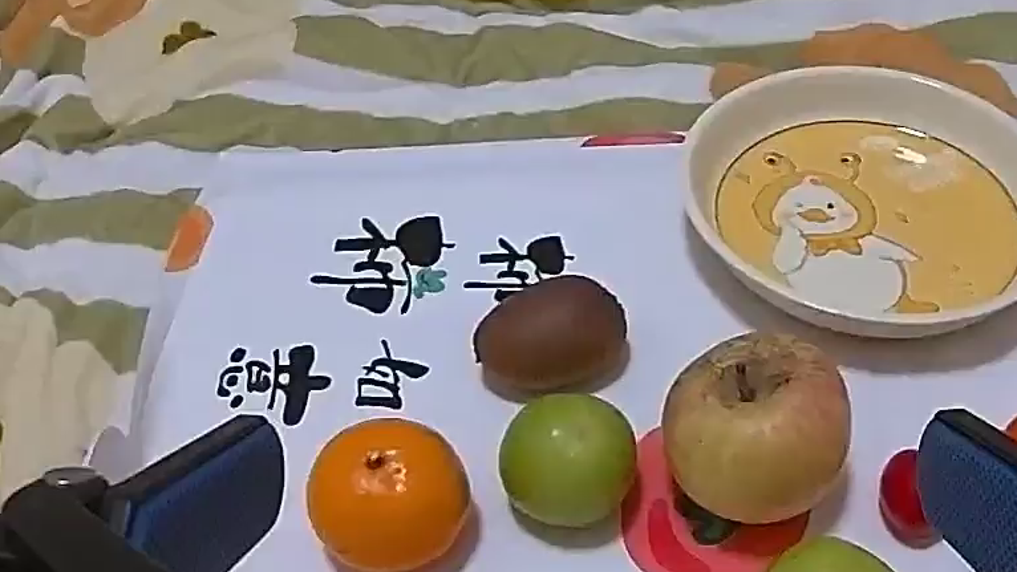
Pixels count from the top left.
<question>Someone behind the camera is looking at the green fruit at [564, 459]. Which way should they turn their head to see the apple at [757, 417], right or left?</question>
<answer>right</answer>
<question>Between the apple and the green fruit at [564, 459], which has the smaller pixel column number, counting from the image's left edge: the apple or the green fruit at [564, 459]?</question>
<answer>the green fruit</answer>
